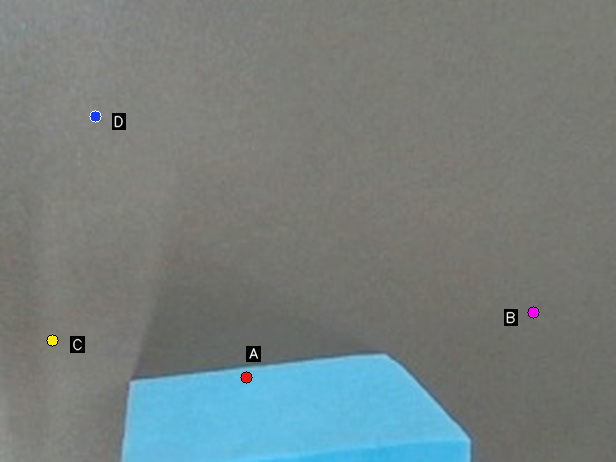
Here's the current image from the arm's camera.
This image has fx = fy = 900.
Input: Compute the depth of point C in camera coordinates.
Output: 0.189 m
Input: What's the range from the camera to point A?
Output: 0.187 m
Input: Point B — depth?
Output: 0.205 m
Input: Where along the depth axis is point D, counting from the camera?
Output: 0.187 m
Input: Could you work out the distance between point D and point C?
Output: 0.048 m
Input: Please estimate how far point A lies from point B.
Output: 0.068 m
